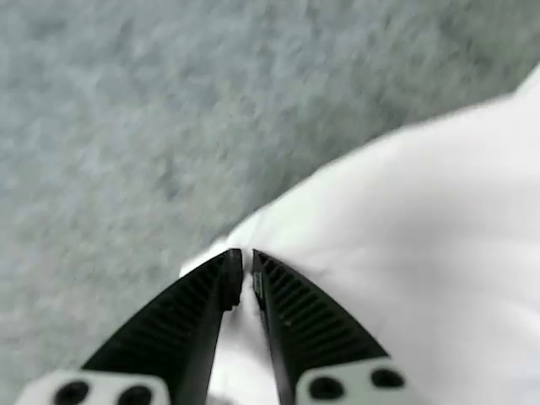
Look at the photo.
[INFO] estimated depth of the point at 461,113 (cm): 12.4
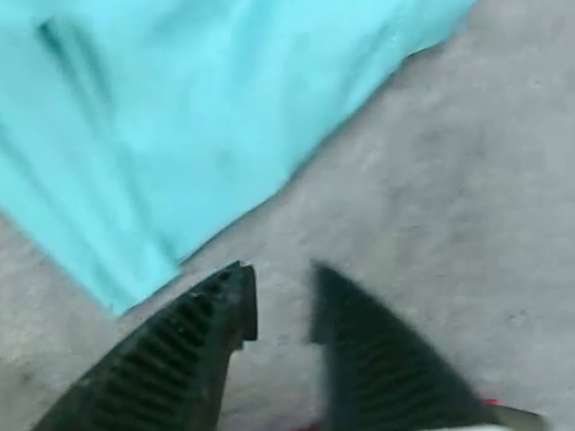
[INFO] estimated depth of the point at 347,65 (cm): 22.5
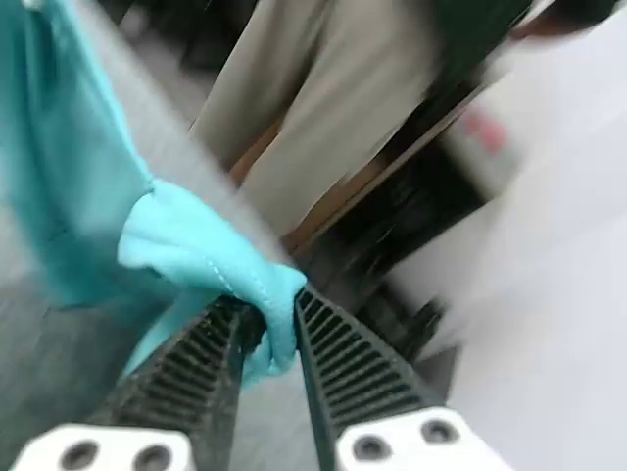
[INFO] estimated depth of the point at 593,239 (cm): 93.4
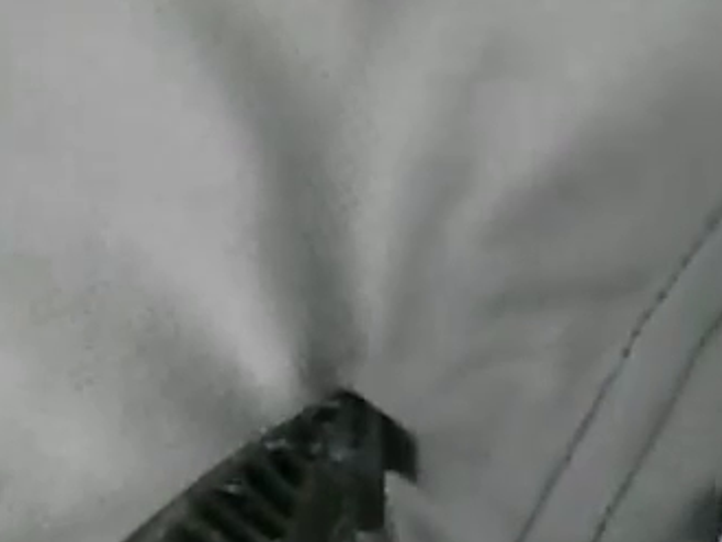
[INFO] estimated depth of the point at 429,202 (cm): 11.2
